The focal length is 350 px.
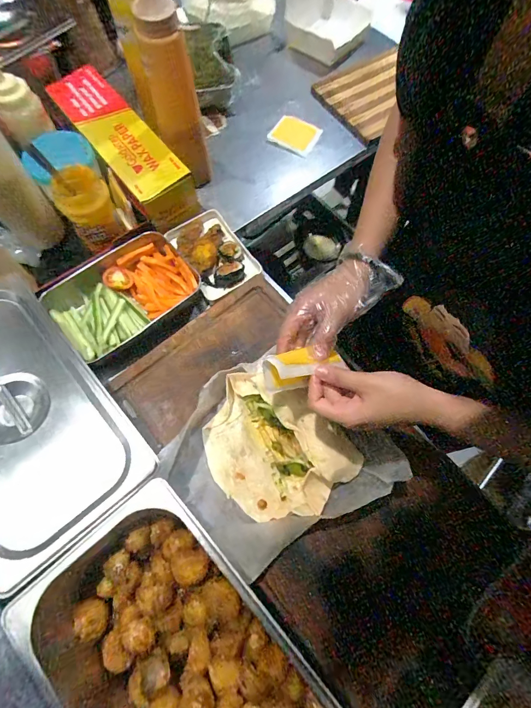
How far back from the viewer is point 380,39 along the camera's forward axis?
85.0cm

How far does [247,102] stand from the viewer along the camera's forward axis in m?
0.75

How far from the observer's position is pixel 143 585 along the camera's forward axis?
14.37 inches

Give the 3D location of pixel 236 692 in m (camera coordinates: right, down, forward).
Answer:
(-0.027, 0.324, 0.332)

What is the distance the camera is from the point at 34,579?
31.4 cm

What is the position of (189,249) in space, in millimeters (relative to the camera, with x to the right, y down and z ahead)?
(-133, -182, 608)

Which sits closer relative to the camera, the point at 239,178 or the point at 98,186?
the point at 98,186

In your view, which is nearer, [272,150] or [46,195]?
[46,195]

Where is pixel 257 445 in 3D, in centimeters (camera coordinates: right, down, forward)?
(-1.1, 12.3, 46.9)

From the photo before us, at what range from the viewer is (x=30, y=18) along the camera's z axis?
2.023 feet

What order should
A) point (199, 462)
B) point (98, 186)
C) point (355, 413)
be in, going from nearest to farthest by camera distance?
point (355, 413), point (199, 462), point (98, 186)

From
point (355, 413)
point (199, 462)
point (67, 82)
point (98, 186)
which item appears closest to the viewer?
point (355, 413)

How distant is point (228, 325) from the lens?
53.8cm

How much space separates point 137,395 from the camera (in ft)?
1.64

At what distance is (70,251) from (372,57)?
0.81 meters

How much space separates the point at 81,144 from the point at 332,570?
2.404 feet

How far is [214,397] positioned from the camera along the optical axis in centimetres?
49.0

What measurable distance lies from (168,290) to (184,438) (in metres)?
0.26

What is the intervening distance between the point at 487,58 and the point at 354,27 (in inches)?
31.76

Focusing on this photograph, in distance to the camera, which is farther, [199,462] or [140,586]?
[199,462]

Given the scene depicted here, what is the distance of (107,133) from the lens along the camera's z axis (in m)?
0.60

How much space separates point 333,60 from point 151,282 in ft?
2.29

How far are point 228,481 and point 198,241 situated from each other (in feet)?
1.33
